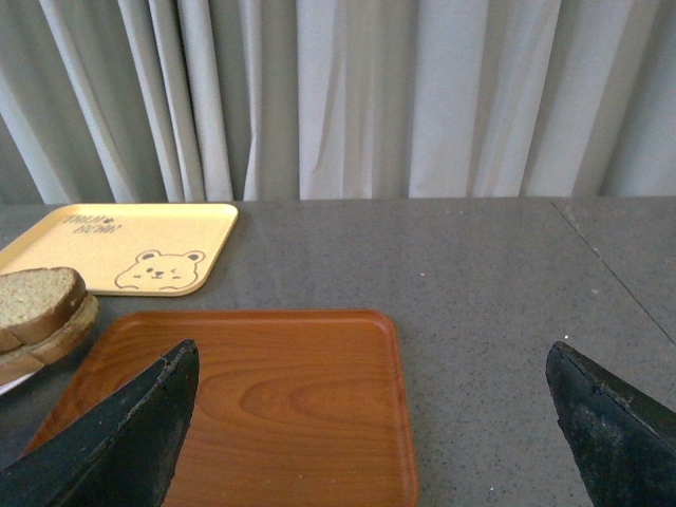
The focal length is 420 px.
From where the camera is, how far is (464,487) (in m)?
0.311

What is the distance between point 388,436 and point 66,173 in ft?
2.249

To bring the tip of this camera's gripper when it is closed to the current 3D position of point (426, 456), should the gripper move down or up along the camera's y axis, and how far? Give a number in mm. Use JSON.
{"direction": "down", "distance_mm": 134}

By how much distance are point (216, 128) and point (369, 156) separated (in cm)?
23.9

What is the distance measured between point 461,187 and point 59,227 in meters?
0.634

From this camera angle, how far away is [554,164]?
2.171 feet

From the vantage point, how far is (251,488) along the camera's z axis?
0.310m

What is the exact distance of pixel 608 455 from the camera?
0.260ft

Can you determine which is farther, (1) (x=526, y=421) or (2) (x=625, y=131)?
(2) (x=625, y=131)

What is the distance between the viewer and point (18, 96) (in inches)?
24.37

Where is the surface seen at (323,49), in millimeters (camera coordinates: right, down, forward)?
(-20, -278, 555)

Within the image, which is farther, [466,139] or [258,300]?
[466,139]

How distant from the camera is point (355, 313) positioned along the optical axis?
460 mm

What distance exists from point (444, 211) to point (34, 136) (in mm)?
658

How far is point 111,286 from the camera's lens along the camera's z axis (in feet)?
1.712

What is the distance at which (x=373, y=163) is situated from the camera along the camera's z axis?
67.1 cm

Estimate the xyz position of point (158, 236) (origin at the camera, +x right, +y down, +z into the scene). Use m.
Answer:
(-0.267, -0.033, 0.623)

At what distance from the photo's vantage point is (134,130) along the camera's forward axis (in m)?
0.672

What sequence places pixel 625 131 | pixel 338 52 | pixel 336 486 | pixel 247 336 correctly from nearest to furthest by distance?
pixel 336 486 < pixel 247 336 < pixel 338 52 < pixel 625 131

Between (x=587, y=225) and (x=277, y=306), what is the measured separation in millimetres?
487

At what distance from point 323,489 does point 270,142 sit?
512mm

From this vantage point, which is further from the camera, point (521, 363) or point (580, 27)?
point (580, 27)

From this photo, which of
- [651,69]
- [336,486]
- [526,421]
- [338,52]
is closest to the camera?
[336,486]

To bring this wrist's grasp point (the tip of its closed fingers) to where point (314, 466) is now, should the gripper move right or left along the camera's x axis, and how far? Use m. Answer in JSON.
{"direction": "left", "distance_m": 0.027}

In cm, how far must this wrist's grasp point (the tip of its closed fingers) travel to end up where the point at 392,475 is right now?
26.0

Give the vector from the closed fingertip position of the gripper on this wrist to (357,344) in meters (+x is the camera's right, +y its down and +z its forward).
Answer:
(0.012, 0.066, 0.331)

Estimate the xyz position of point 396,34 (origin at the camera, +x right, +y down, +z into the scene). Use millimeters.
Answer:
(81, -311, 580)
